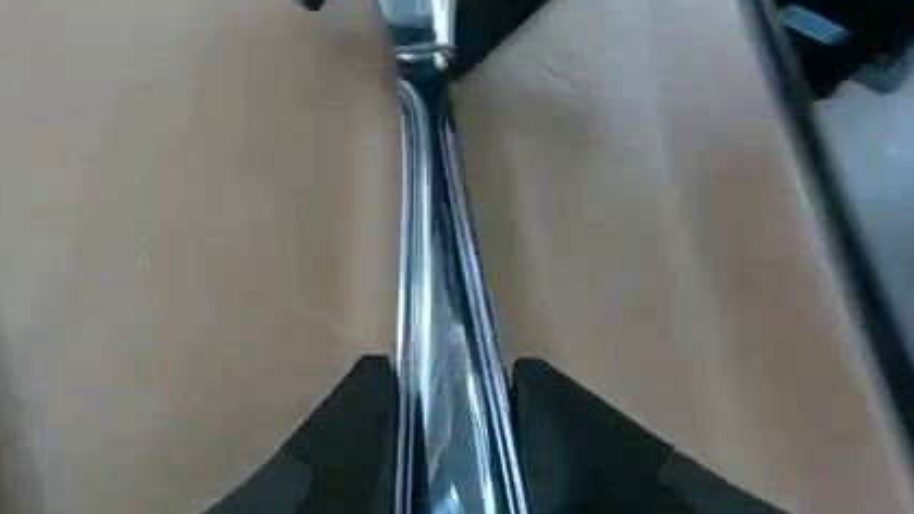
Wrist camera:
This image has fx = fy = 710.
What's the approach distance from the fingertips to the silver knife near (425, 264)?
0.8 centimetres.
